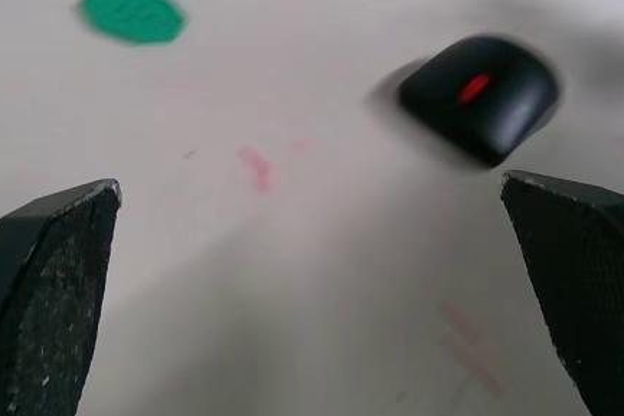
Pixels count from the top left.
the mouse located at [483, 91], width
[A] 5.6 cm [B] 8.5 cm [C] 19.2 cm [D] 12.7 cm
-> A
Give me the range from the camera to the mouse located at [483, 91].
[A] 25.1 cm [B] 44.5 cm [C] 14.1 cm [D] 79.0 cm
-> A
